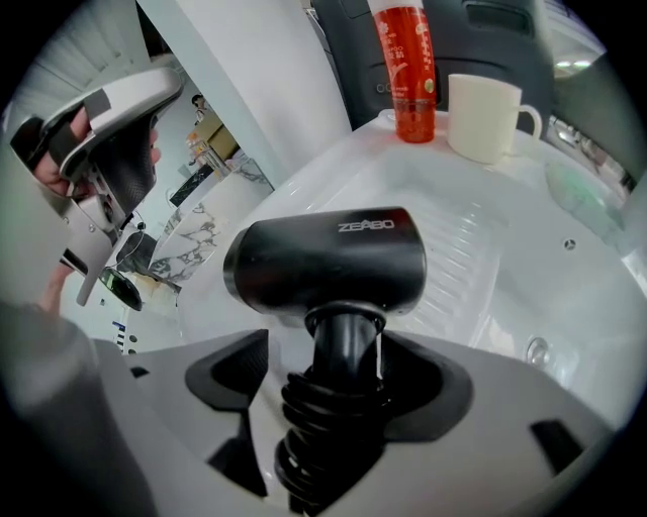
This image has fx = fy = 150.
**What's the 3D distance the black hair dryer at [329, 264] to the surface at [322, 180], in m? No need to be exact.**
0.13 m.

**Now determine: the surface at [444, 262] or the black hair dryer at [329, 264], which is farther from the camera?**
The surface at [444, 262].

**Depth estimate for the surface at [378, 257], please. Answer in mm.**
85 mm.

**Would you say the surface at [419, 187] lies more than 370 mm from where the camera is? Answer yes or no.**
No.

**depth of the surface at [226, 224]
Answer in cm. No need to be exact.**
41 cm.

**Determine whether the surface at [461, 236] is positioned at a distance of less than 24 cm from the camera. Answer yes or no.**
Yes.

